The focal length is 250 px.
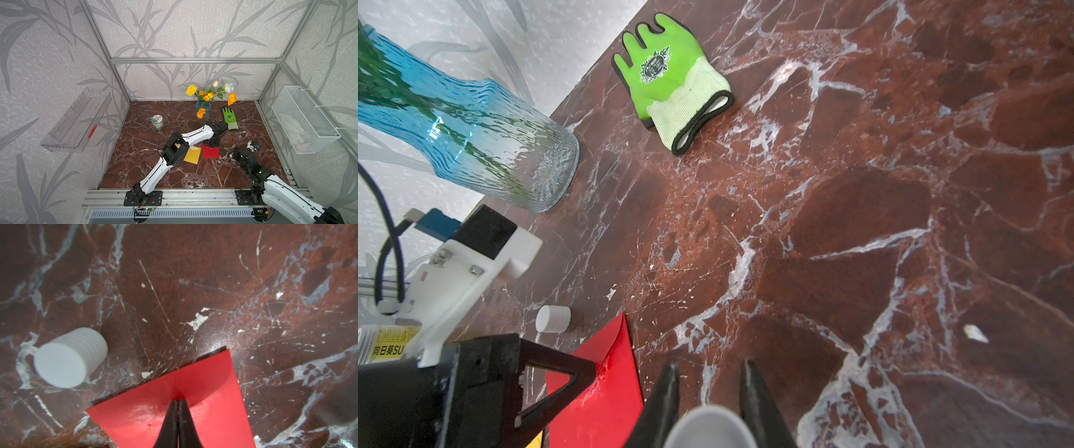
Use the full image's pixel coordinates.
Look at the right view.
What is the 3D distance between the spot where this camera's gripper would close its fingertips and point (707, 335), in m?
0.081

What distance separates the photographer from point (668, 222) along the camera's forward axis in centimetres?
22.8

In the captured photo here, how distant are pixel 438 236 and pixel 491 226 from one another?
0.027 m

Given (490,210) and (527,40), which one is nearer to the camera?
(490,210)

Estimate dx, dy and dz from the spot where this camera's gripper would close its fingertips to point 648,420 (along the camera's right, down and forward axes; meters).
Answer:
(-0.016, -0.004, -0.030)

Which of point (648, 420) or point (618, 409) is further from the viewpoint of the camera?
point (618, 409)

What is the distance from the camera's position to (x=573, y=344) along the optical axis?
24.4 cm

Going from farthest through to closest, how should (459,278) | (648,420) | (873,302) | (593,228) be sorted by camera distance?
(593,228) > (459,278) > (873,302) > (648,420)

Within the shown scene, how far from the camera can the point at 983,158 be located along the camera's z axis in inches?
4.99

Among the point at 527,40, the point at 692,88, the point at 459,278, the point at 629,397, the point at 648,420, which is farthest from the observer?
the point at 527,40

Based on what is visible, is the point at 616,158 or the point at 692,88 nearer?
the point at 692,88

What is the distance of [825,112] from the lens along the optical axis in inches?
7.11

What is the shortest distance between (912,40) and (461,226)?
31.2 cm

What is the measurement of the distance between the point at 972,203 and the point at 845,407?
11.2 cm

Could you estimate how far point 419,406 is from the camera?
0.396 ft

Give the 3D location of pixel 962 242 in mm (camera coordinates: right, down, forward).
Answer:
(123, 7, 121)

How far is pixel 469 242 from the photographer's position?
160 millimetres

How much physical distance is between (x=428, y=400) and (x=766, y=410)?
16.8 cm

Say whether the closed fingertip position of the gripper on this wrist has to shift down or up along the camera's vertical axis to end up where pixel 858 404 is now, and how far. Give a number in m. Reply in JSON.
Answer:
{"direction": "down", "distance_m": 0.030}

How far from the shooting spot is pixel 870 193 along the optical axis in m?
0.149

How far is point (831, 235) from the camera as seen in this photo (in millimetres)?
153

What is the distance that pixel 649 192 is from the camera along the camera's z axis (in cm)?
25.5

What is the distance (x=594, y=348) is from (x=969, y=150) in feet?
0.945

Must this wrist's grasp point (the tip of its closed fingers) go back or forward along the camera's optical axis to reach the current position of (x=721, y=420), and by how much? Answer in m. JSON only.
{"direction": "back", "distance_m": 0.029}

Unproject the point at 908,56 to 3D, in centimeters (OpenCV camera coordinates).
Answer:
(13.0, -10.2, 16.3)

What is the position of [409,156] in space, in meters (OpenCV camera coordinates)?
(-0.570, -0.122, 0.481)
